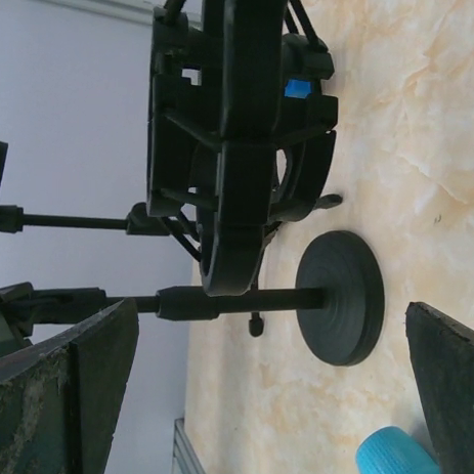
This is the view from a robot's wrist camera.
Is 7 inches more than the distance from the fingertips to the shock mount @ <233, 134>? Yes or no?
yes

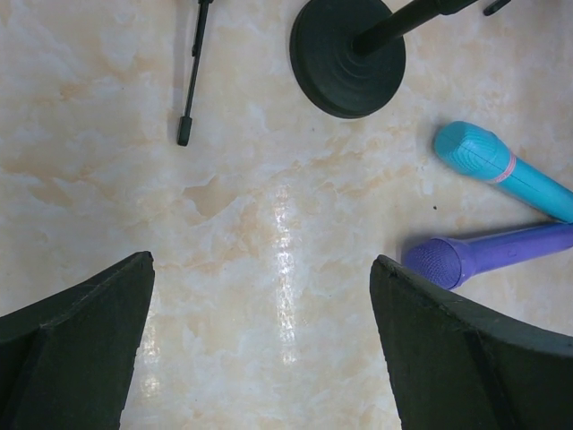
Is 32 inches more than the distance from the fingertips to the blue mic @ <512, 173>? Yes or no?
yes

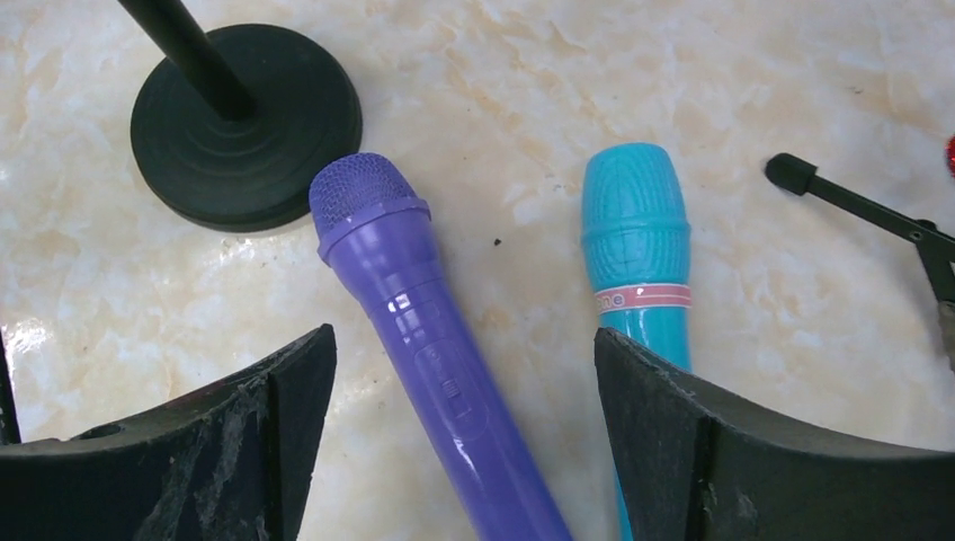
Is 10 inches more than the distance from the fingertips to the empty round-base stand @ <242, 124>? Yes or no?
yes

